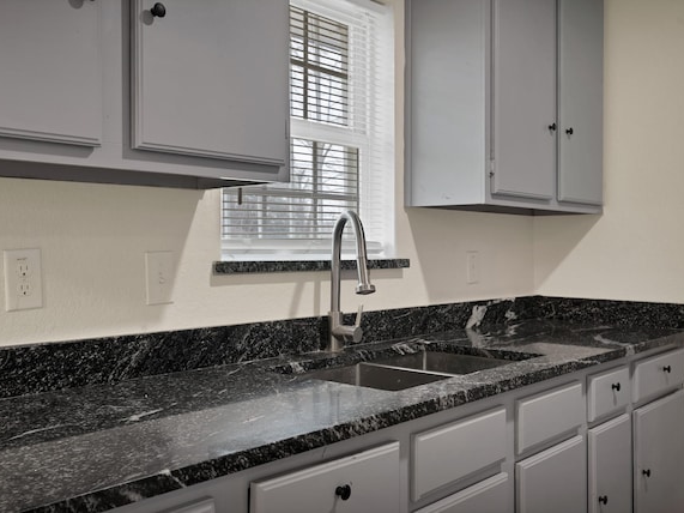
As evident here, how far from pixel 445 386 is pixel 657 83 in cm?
178

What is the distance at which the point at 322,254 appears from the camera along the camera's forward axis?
2.22 meters

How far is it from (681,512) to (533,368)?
1.32m

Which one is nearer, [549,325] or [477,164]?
[477,164]

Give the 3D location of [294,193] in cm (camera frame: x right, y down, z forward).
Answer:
(-15, -20, 215)

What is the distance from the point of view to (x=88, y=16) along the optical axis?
124 cm

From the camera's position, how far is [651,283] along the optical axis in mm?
2721

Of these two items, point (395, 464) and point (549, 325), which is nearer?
point (395, 464)

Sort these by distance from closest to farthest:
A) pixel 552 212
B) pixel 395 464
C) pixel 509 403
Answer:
1. pixel 395 464
2. pixel 509 403
3. pixel 552 212

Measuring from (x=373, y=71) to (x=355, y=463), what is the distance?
1510 millimetres

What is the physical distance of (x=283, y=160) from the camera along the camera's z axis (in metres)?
1.60

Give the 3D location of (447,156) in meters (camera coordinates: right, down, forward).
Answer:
(0.35, -0.34, 2.32)

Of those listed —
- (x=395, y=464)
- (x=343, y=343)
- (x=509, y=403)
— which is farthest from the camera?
(x=343, y=343)

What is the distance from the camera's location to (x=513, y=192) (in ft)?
7.62

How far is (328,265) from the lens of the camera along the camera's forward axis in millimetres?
2107

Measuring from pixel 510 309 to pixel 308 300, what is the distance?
3.76 ft

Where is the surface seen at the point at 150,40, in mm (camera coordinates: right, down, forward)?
(-370, -418, 1327)

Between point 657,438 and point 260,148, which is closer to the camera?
point 260,148

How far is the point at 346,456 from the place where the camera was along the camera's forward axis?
1264mm

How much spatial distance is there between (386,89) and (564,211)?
0.86 m

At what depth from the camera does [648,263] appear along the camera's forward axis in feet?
8.95

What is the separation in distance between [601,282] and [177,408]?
2074 millimetres

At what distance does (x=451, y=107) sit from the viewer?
7.58ft
